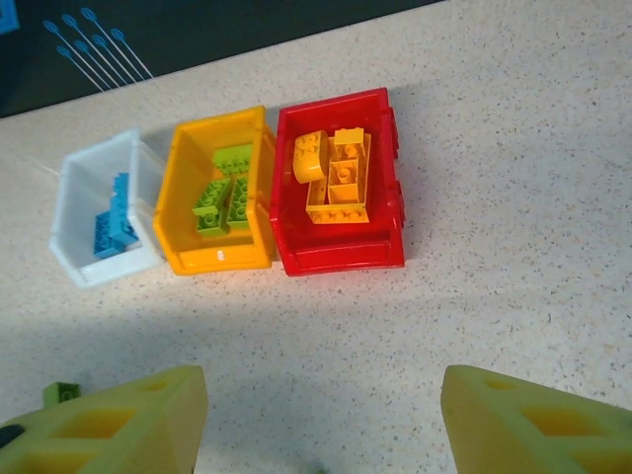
Seen from the camera, the white bin located at (x=99, y=272) lies at a depth of 0.463 meters.
Relative to the camera, the yellow-orange bin located at (x=217, y=259) sits at a depth of 0.420 meters.
The distance between the lens and pixel (x=275, y=150) is 0.445 meters.
Pixel (x=371, y=313) sits 0.382 meters from the camera.
From where the picture was taken, the red bin located at (x=341, y=255) is about 0.374 meters away.
Comparing pixel (x=419, y=385) with pixel (x=178, y=108), the object at greater depth is pixel (x=178, y=108).
